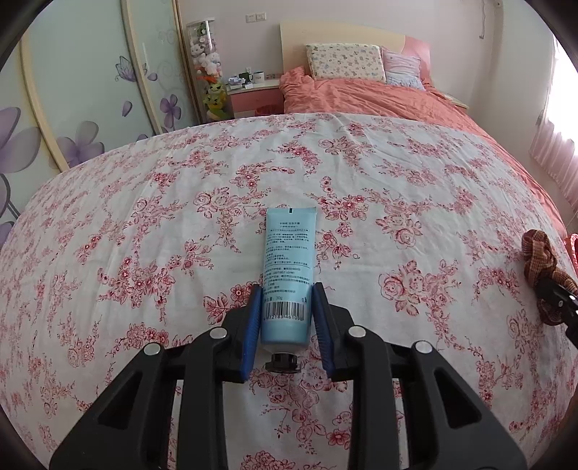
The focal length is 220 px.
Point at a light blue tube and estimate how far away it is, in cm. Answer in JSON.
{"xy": [289, 243], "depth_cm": 13.1}
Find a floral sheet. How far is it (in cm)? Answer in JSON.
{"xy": [141, 245], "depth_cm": 16.1}
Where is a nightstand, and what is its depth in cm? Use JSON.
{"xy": [262, 100], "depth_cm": 154.6}
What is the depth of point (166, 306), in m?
0.13
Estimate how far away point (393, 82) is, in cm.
144.0
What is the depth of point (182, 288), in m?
0.14
